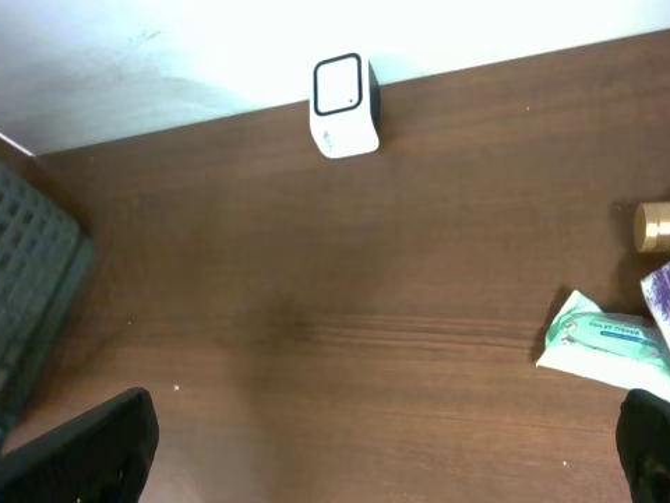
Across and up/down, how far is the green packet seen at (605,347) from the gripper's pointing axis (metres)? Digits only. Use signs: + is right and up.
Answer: [+0.190, -0.163]
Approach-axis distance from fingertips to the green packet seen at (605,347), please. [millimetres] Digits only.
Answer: 245
